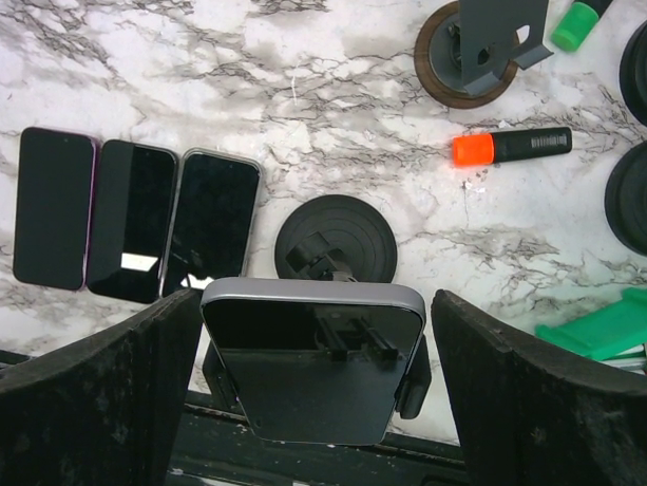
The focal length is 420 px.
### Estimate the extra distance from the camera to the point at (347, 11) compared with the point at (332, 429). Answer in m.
roughly 0.162m

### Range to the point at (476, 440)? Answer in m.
roughly 0.104m

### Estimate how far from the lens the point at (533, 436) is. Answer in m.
roughly 0.074m

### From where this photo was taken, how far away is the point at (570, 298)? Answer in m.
roughly 0.387m

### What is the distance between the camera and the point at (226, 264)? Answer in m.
roughly 0.384m

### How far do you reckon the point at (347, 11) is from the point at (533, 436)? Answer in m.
roughly 0.384m

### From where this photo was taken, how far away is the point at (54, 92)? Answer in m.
roughly 0.385m

